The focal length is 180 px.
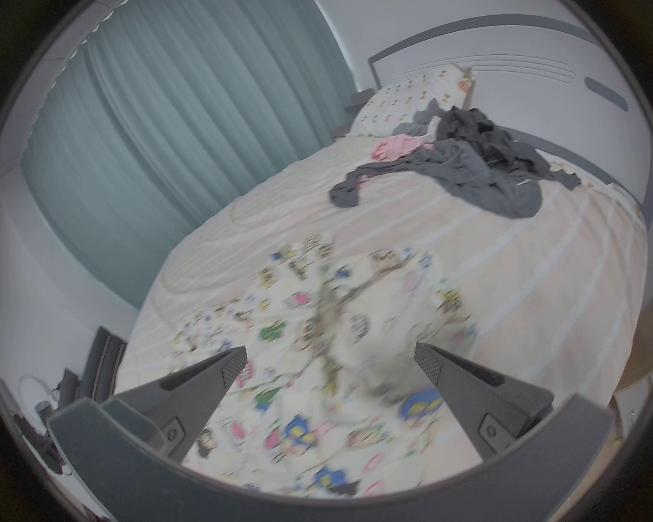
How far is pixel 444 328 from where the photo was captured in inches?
6.75

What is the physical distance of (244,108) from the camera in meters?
0.937

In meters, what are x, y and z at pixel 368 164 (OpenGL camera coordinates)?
(0.124, 0.283, -0.468)

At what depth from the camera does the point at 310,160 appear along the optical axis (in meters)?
0.932

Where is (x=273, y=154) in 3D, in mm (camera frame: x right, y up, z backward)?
(-406, 837, -1219)

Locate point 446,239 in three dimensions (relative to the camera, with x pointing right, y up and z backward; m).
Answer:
(0.195, 0.036, -0.248)

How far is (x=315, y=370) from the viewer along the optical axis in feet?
0.621

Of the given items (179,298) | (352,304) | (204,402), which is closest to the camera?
(204,402)

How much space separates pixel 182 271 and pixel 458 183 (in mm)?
1045

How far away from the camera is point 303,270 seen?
0.993 ft

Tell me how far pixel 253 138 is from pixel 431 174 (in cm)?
129.7

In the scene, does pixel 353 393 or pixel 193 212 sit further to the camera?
pixel 193 212

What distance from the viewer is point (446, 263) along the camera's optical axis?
0.224m

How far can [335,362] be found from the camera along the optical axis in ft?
0.626

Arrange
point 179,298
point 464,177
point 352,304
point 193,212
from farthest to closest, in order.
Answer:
point 193,212, point 179,298, point 464,177, point 352,304

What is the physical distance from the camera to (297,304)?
27.4 centimetres

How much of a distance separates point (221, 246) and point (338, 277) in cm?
57.2

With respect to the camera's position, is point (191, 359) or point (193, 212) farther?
point (193, 212)

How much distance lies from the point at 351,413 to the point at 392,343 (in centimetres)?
9.1

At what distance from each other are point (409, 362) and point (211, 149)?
5.217ft

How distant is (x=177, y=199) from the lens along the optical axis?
1127 mm

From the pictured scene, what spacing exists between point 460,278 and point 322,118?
1.575 meters

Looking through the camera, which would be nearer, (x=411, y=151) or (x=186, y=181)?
(x=411, y=151)
